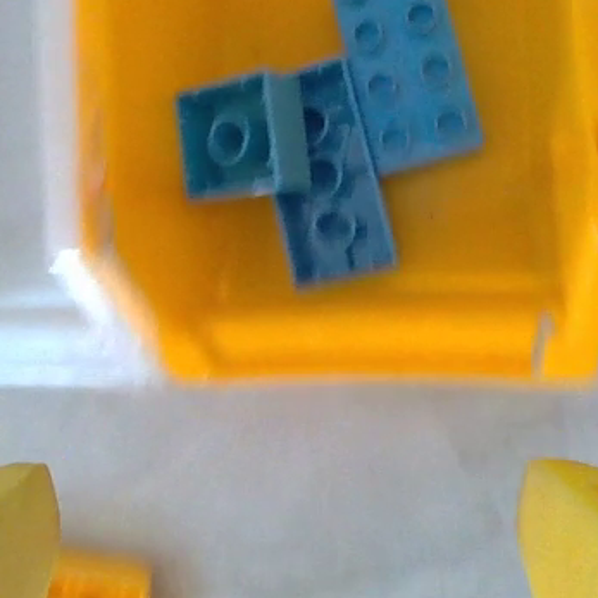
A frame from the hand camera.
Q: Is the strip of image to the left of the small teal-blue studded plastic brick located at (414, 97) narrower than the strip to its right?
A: no
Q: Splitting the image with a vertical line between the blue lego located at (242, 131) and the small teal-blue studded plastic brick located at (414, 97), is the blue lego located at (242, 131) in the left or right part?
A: left
